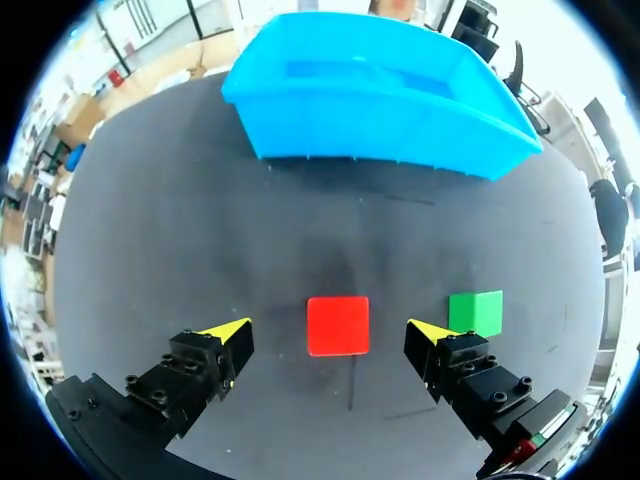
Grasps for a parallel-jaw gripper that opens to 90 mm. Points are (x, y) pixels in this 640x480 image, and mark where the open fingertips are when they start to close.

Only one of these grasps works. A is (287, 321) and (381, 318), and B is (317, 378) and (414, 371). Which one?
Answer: A

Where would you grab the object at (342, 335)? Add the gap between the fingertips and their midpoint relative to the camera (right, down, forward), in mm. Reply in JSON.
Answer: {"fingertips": [[290, 321], [378, 319]], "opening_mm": 52, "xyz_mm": [4, 44, 116]}

